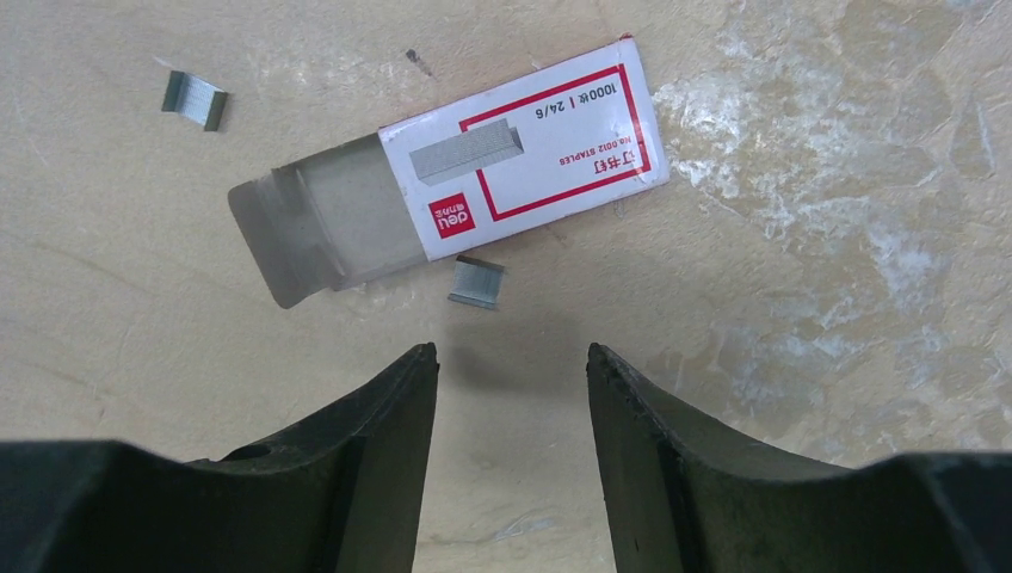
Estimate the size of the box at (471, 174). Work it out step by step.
True span: about 10.8 cm
Opposite edges: (254, 255), (652, 107)
Apparent span = sqrt((652 - 254)^2 + (255 - 107)^2) = 425 px
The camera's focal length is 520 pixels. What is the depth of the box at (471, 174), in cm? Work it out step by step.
Depth = focal length * true span / apparent span = 520 * 10.8 / 425 = 13.2 cm
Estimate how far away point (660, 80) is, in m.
0.14
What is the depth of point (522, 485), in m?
0.18
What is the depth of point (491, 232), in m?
0.14
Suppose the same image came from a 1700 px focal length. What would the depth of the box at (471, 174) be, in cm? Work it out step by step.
Depth = focal length * true span / apparent span = 1700 * 10.8 / 425 = 43.2 cm
